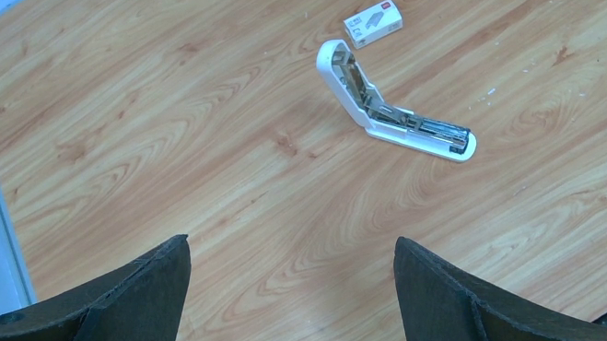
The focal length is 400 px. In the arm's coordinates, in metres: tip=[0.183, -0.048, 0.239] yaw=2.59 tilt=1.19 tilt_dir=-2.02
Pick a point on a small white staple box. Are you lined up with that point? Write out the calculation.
Small white staple box: at (378, 21)
Spot straight below the gripper: (350, 286)
Gap right in the picture ≈ 0.039 m
Gap up in the picture ≈ 0.269 m
Picture right, in the arm's axes = (cos(yaw), sin(yaw)) = (cos(2.59), sin(2.59)) = (-0.852, 0.524)
Picture up, in the arm's axes = (-sin(yaw), cos(yaw)) = (-0.524, -0.852)
Move = gap right * picture right + gap up * picture up = 0.039 * (-0.852, 0.524) + 0.269 * (-0.524, -0.852) = (-0.174, -0.209) m
Goal = tip + move = (0.183, -0.048) + (-0.174, -0.209) = (0.009, -0.257) m
Length of the move = sqrt((-0.174)^2 + (-0.209)^2) = 0.272 m
Lined up (within 0.02 m)? 0.272 >= 0.02, so no
